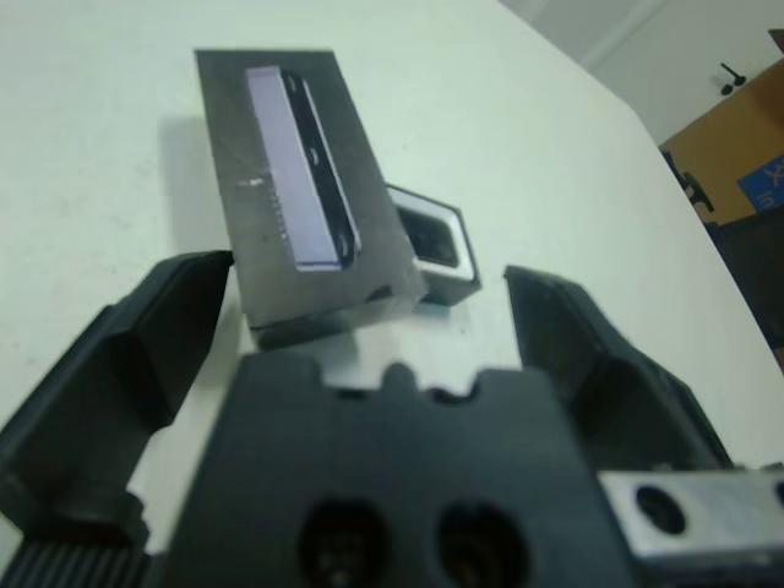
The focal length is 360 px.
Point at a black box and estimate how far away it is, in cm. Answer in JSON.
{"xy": [434, 226], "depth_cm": 17.2}
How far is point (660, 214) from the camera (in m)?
0.488
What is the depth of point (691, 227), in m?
0.559
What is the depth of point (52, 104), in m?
0.123
